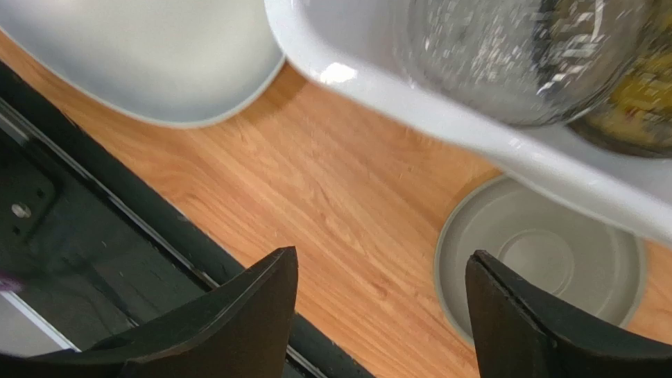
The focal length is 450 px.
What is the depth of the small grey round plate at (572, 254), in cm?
31.8
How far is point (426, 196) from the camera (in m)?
0.333
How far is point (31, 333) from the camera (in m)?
0.393
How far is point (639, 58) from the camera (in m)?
0.274
